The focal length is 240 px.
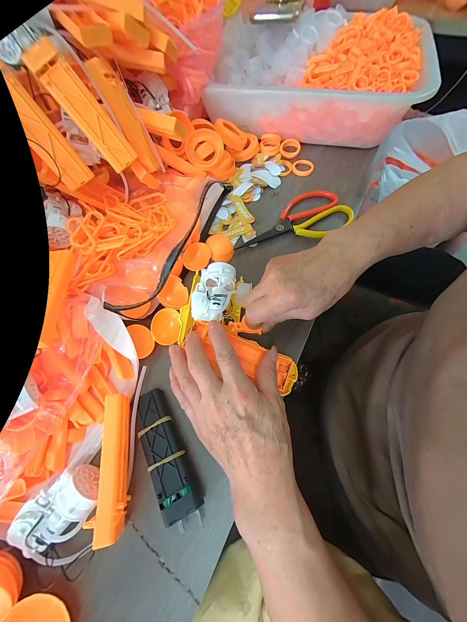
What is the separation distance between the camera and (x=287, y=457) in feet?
0.603

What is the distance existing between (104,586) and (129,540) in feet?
0.106

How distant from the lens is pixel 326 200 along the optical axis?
1.185ft

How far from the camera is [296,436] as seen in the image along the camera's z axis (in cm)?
35.6

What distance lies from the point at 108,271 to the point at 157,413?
0.166m

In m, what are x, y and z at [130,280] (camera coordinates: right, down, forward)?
(-0.116, -0.034, 0.265)

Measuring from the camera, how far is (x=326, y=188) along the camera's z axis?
371 millimetres

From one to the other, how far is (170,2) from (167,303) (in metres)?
0.389

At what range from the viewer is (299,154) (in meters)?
0.409

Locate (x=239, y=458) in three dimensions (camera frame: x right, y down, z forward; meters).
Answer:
(0.005, 0.114, 0.183)

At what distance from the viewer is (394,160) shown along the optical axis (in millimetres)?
466

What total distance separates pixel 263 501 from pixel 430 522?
100mm

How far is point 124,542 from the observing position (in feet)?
0.659

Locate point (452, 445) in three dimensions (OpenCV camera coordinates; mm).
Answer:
(129, 80, 140)

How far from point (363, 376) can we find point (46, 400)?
13.10 inches

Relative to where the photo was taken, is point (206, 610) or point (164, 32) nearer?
point (206, 610)

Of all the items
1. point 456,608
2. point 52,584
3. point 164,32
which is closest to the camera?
point 456,608

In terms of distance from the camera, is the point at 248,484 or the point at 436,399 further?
the point at 248,484

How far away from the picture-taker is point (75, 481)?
19.8 centimetres

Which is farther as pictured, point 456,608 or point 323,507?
point 323,507

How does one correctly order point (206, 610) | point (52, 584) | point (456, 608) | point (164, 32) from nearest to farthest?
point (456, 608)
point (52, 584)
point (206, 610)
point (164, 32)

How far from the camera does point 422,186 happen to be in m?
0.242

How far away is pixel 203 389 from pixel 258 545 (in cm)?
11.2
